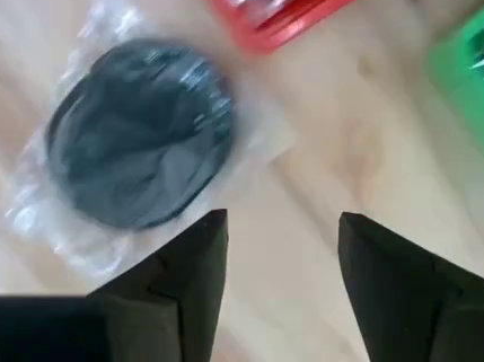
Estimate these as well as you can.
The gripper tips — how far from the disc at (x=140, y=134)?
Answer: 9.3 cm
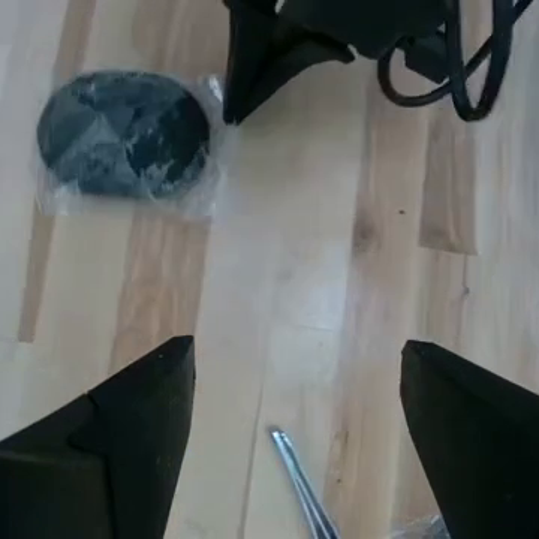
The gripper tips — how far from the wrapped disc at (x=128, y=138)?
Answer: 20.7 cm
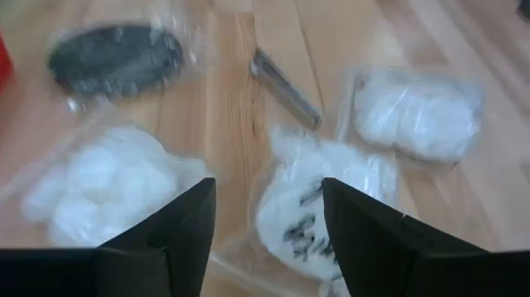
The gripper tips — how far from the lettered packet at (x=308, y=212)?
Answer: 3.9 cm
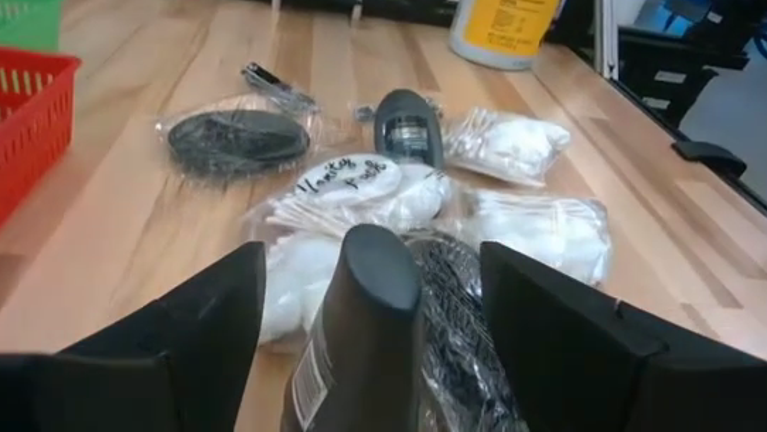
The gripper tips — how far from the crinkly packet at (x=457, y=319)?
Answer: 9.6 cm
